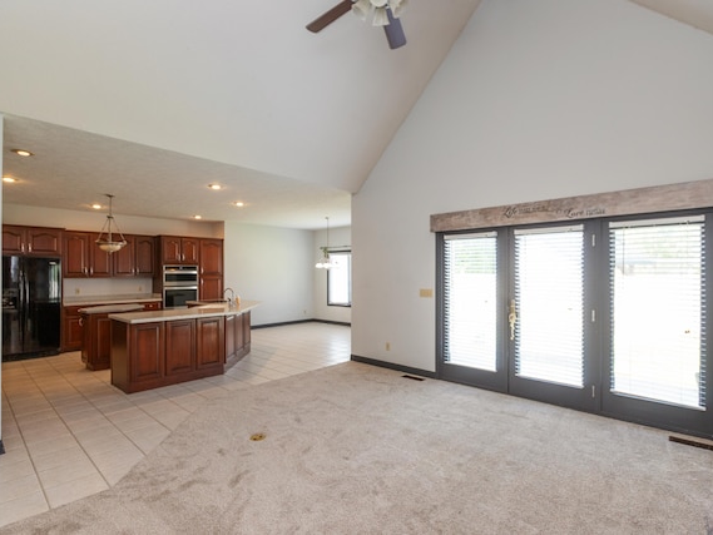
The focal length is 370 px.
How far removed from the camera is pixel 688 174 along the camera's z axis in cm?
330

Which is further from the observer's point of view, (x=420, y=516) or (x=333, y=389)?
(x=333, y=389)

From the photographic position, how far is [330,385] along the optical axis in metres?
4.81

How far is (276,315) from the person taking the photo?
10.1 m

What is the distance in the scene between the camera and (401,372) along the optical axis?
17.8ft

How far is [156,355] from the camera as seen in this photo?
475 centimetres

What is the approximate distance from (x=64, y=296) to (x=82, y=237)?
1207 millimetres

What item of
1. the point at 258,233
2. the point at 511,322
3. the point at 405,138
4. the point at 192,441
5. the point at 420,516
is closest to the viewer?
the point at 420,516

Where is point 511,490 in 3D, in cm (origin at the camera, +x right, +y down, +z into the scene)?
(105, 150, 248)

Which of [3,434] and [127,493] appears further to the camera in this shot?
[3,434]

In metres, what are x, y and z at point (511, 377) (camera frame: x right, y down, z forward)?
(1.86, 1.32, 4.42)

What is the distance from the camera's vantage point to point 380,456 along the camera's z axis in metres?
2.94

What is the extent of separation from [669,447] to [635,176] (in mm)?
2441

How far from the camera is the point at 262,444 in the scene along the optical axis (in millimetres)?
3155

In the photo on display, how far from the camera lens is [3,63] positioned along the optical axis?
8.84 ft

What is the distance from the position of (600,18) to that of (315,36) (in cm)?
293

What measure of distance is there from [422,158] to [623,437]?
3893 millimetres

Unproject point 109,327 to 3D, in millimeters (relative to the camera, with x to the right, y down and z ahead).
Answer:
(-3853, 938, 5748)

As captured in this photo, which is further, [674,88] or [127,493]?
[674,88]

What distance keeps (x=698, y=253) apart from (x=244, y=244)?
27.9 feet

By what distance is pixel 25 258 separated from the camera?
242 inches

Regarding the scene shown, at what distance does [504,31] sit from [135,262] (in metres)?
7.81

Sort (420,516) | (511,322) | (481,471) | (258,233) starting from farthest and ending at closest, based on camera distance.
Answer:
(258,233), (511,322), (481,471), (420,516)
